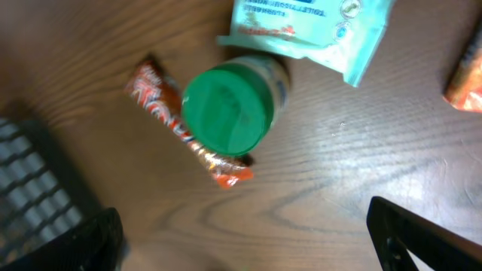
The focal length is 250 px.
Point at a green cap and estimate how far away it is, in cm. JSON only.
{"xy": [228, 106], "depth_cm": 16.9}
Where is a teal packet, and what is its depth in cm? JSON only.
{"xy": [328, 31], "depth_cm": 17.3}
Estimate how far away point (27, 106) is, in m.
0.42
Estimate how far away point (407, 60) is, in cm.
18.6
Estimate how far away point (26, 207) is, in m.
0.36
